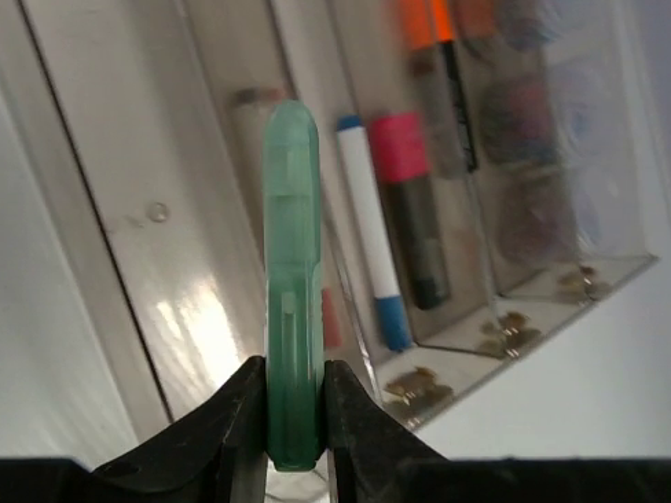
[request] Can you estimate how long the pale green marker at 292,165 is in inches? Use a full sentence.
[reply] The length of the pale green marker at 292,165 is about 3.1 inches.
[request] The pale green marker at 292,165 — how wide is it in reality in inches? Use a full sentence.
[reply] The width of the pale green marker at 292,165 is 0.5 inches.
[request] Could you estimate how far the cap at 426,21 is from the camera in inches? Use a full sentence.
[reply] Relative to the camera, the cap at 426,21 sits at a depth of 11.0 inches.
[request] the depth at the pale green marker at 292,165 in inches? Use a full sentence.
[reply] Looking through the camera, the pale green marker at 292,165 is about 4.6 inches away.
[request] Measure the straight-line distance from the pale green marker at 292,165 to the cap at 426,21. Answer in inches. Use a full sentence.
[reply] A string stretched from the pale green marker at 292,165 to the cap at 426,21 would measure 8.3 inches.
